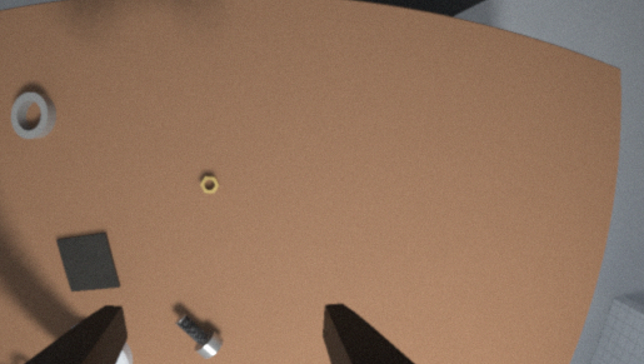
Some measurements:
Quick one: depth of the bolt at pixel (203, 338)? Use centimeters.
Answer: 35.9
How far from the camera would you say the nut at pixel (209, 178) is? Use centimeters.
Answer: 34.9
In this picture, how far from the camera is the spot at (534, 86)? Use centimeters.
Answer: 41.6
Please report the distance between the lens and the tile at pixel (88, 262). Use centimeters.
Answer: 33.9
Is the spot at (572, 165) or the spot at (270, 48) the nearer one?
Answer: spot at (270, 48)
Is the spot at (440, 90) less than 100 centimeters out from the lens?
Answer: yes
